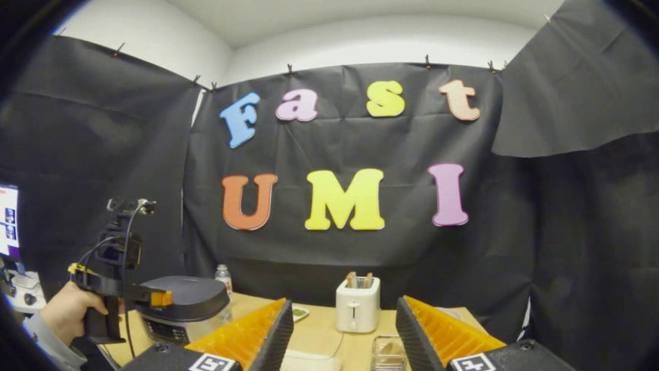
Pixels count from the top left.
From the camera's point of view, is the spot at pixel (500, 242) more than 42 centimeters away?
Yes.

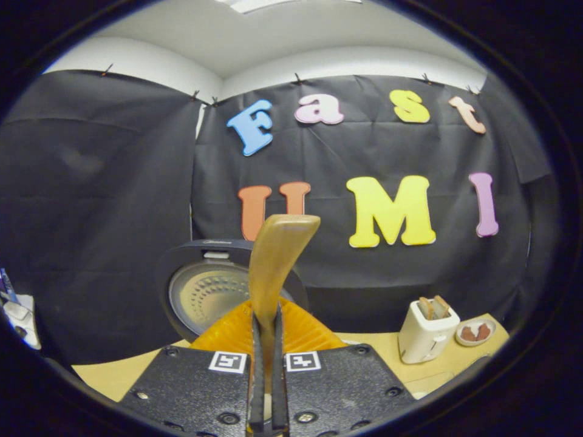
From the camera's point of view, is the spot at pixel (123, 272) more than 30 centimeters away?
Yes.

